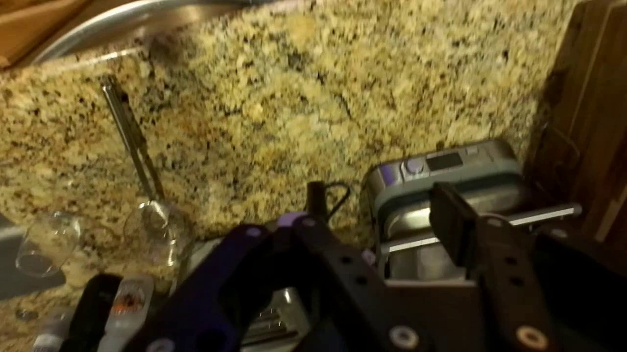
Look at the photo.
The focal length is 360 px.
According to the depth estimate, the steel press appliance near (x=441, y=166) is 0.69 m from the camera.
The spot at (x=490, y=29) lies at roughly 0.59 m from the camera.
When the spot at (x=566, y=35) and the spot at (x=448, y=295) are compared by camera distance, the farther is the spot at (x=566, y=35).
